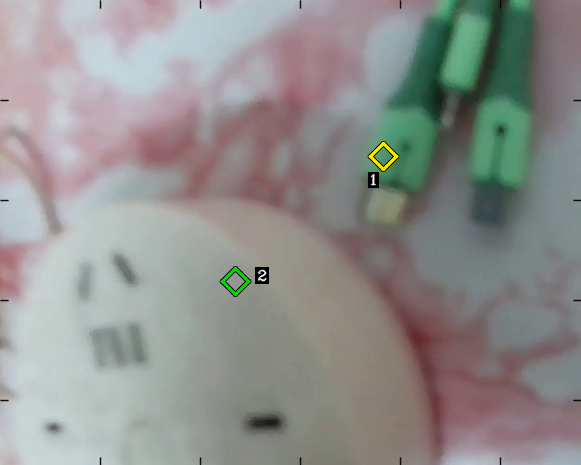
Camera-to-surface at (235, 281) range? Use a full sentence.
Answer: Measured from the camera, the surface at (235, 281) is 10.0 cm away.
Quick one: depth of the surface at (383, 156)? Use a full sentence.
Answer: Along the camera's viewing axis, the surface at (383, 156) is 10.7 cm out.
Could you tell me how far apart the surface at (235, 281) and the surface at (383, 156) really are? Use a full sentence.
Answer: Measured point to point, the surface at (235, 281) and the surface at (383, 156) are 3.4 cm apart.
